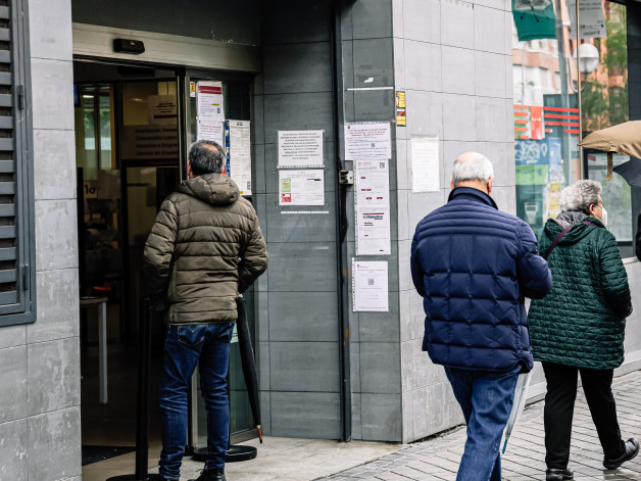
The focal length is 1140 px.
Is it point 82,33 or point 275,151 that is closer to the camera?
point 82,33

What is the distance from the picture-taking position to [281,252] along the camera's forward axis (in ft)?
26.5

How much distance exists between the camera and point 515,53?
9.70 metres

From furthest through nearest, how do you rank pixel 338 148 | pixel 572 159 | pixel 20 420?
1. pixel 572 159
2. pixel 338 148
3. pixel 20 420

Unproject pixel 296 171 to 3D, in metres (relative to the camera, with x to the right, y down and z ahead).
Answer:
(-0.17, -0.48, 7.96)

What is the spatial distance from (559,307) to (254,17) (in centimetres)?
309

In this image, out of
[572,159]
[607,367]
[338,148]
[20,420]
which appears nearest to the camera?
[20,420]

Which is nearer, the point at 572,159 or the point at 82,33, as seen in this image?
the point at 82,33

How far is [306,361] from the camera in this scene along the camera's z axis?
26.4 ft

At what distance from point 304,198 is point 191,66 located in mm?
1219

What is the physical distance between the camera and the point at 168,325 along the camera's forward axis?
638 cm

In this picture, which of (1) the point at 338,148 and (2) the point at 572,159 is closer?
(1) the point at 338,148

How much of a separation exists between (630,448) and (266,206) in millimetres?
2960

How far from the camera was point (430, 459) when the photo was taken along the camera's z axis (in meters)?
7.33

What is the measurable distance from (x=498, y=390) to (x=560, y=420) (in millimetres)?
1429

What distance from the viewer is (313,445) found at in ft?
25.7

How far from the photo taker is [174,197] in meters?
6.37

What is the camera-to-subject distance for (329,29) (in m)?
7.92

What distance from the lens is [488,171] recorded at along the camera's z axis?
5.47 meters

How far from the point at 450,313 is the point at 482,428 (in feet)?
1.85

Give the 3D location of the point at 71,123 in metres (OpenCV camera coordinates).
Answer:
(-1.22, -0.58, 5.72)

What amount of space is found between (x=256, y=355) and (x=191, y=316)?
6.16 feet

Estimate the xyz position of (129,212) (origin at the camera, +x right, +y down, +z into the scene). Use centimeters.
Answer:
(-192, -28, 1159)
